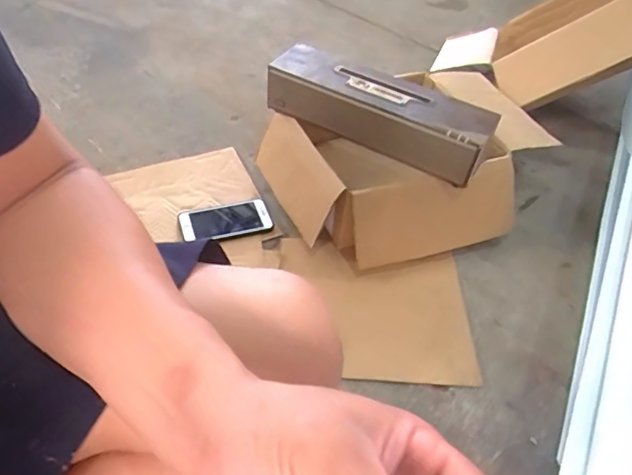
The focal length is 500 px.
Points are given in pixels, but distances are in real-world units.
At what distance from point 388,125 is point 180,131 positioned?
51.7cm

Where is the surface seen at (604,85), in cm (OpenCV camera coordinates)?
(65.4, -34.6, 115.5)

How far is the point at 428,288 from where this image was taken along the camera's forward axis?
837 millimetres

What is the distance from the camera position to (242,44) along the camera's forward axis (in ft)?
5.017

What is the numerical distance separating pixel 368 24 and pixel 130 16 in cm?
77.6

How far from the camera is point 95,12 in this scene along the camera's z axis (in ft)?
4.759

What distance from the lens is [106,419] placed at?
325mm

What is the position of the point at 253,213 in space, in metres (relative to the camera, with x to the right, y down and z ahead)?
(-0.115, -0.044, 0.908)

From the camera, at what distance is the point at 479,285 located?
874 millimetres

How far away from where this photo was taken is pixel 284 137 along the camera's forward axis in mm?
945

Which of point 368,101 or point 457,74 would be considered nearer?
point 368,101

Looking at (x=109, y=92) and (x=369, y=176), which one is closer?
(x=369, y=176)

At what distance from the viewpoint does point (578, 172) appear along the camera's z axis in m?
1.113

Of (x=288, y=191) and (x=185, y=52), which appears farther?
(x=185, y=52)

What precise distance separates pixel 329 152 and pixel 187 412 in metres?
0.904

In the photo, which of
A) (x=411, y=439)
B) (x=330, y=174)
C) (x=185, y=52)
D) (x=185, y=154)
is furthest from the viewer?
(x=185, y=52)

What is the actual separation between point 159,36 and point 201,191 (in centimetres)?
76.3

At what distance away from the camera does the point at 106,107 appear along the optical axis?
115.7cm

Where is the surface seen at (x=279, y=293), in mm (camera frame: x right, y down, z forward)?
(-27, 40, 359)

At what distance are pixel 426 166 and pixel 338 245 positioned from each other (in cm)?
20.0

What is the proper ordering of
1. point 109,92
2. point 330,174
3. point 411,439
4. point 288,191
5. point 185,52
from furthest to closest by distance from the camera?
point 185,52 → point 109,92 → point 288,191 → point 330,174 → point 411,439

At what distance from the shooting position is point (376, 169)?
0.978 metres

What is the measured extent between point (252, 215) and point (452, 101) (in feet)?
1.317
